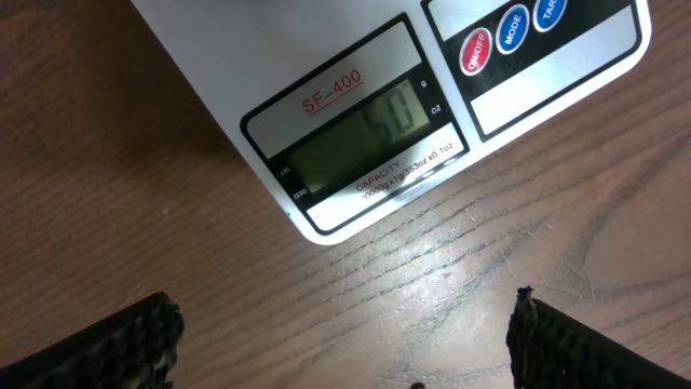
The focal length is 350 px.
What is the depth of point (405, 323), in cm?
17.5
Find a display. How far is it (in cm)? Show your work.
Location: (343, 151)
Edge pixels: (301, 179), (419, 102)
Size in the image = sqrt((419 - 301)**2 + (179 - 102)**2) = 141 px
True size ~ 5.2 cm
Depth = focal length * true size / size in the image = 350 * 5.2 / 141 = 12.9 cm
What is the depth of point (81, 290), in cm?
16.0
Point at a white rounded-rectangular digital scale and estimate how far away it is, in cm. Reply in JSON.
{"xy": [365, 93], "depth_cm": 12.4}
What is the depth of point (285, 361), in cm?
17.7
